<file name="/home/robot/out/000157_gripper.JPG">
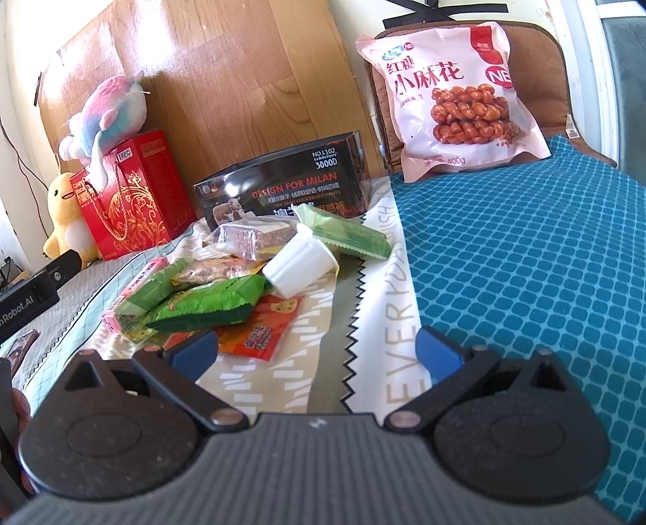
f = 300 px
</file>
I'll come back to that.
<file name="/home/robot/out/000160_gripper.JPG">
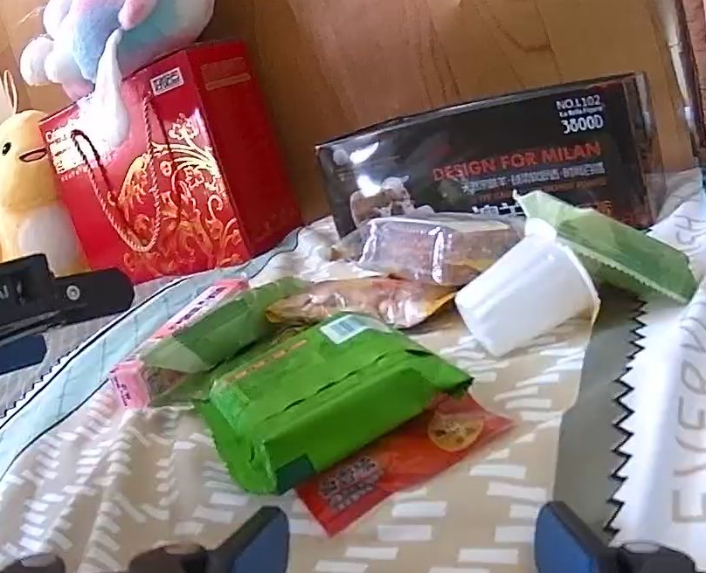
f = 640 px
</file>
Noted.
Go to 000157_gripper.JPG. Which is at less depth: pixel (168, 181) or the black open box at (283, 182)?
The black open box at (283, 182).
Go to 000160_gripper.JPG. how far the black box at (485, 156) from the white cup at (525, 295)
14 centimeters.
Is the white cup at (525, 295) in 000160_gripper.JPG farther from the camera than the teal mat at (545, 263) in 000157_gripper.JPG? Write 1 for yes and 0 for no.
1
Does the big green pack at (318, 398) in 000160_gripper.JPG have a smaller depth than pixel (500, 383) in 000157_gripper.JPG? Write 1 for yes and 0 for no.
0
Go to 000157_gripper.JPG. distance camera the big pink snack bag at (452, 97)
30 centimeters.
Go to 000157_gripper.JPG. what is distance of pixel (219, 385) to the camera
15 centimeters.
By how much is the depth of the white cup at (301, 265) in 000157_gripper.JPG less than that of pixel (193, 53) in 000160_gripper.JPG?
30 centimeters.
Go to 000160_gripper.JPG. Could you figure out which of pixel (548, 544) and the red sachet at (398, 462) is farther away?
The red sachet at (398, 462).
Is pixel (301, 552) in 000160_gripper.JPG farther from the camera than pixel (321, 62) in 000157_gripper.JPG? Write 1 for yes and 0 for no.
0
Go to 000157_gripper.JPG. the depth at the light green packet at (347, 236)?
20 centimeters.
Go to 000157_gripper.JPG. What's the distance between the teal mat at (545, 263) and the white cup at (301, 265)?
17 centimeters.
